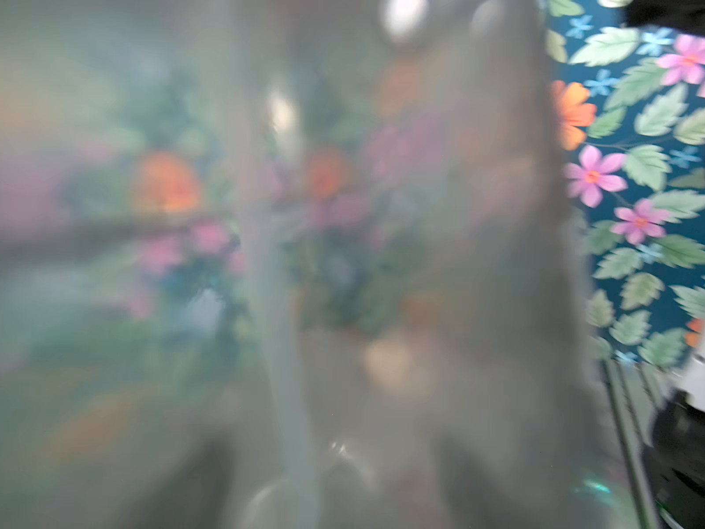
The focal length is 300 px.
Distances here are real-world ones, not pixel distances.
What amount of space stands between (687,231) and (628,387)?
25.5 cm

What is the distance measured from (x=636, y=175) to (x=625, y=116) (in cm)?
8.9

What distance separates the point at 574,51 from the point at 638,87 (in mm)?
105

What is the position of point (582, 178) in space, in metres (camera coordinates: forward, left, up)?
(0.528, -0.398, 0.140)

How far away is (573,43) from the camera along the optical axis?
0.478 metres

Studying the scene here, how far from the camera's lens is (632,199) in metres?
0.507

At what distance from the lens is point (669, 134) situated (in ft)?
1.527

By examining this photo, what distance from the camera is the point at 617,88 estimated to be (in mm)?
474

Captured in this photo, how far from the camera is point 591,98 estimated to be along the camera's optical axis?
490 mm

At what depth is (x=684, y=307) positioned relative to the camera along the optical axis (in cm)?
52.2

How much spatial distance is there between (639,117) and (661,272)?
243 millimetres

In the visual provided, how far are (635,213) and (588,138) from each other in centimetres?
14.3

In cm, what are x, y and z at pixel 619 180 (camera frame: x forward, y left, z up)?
(50.7, -44.2, 13.1)

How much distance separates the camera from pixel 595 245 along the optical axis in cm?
54.7

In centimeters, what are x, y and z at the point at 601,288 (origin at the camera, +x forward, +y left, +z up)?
(56.2, -45.9, -4.2)

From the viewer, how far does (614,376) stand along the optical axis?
54.0 cm

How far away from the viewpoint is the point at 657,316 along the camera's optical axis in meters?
0.540
